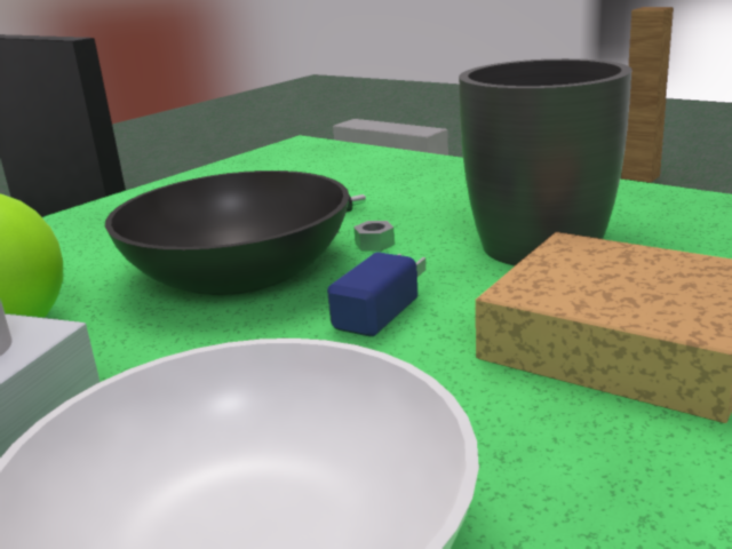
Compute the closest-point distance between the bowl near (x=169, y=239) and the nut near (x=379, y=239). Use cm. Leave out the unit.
1.6

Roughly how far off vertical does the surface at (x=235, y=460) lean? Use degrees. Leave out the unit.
63

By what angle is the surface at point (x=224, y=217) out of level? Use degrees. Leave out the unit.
49

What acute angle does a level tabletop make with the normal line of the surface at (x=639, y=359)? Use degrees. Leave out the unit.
0

